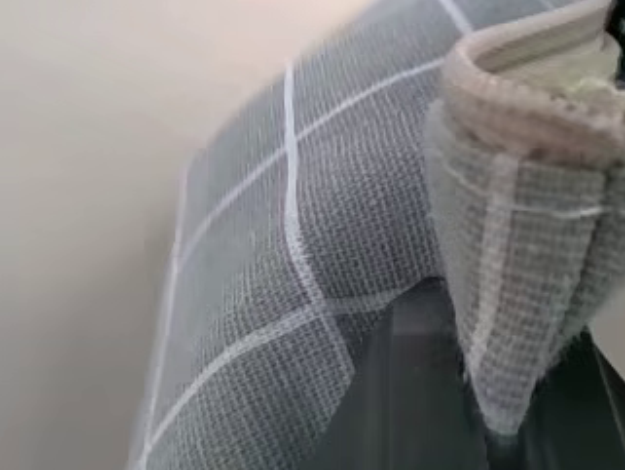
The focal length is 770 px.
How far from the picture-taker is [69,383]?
169 millimetres

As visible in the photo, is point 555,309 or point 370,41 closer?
point 555,309

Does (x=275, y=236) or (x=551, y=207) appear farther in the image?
(x=275, y=236)

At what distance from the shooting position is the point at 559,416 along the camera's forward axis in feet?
0.202

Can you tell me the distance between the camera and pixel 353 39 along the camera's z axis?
0.148 metres

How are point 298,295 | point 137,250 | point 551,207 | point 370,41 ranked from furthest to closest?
point 137,250 → point 370,41 → point 298,295 → point 551,207

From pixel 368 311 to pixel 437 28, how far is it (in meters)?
0.057

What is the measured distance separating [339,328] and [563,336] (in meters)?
0.039

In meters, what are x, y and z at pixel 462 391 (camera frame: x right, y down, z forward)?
(0.012, 0.013, 0.062)

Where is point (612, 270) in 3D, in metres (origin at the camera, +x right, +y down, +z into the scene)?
(0.025, 0.003, 0.062)

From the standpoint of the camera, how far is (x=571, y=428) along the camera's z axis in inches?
2.39

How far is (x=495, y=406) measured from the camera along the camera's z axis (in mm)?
64

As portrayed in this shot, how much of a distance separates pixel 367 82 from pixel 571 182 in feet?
0.248

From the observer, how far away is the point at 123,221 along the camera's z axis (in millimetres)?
232

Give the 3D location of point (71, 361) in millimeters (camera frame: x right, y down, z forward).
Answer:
(-53, 28, 175)

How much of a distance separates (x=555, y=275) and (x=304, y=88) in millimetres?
95

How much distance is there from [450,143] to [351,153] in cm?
5.2

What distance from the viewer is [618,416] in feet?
0.204

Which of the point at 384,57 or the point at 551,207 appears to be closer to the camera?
the point at 551,207

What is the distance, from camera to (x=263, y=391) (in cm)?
9.6

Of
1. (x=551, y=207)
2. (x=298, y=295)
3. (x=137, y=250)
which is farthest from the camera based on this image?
(x=137, y=250)

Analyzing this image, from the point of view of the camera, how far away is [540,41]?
0.262ft
